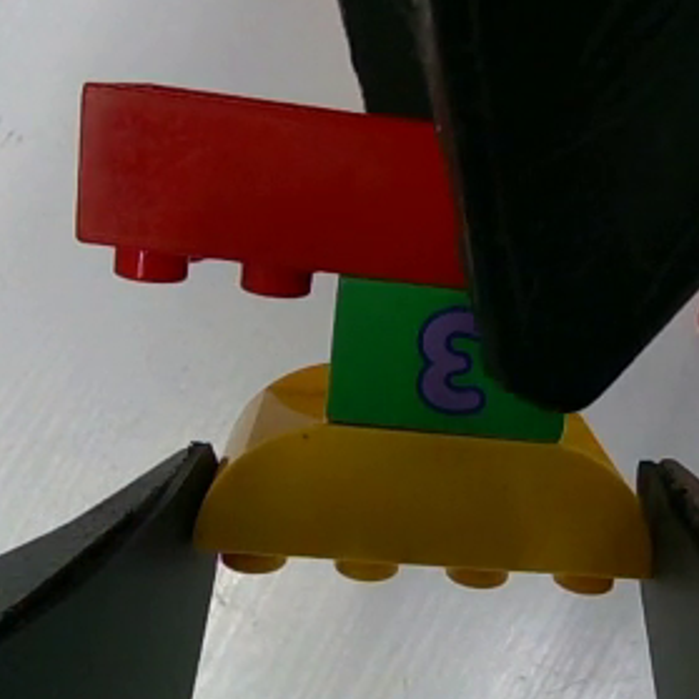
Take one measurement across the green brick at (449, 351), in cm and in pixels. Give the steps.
Actual size ≈ 1.9 cm
Edges: (442, 432), (456, 290)
Size in pixels = √((456 - 442)² + (432 - 290)²) = 143 px
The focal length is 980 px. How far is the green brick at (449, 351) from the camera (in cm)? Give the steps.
Distance from the camera = focal length · actual size / size in pixels = 980 · 1.9 / 143 = 13.0 cm
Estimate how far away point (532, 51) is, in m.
0.082
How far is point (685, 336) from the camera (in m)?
0.298
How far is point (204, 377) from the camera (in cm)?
29.0
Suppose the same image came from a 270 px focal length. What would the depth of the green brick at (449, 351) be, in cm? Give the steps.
Distance from the camera = focal length · actual size / size in pixels = 270 · 1.9 / 143 = 3.6 cm
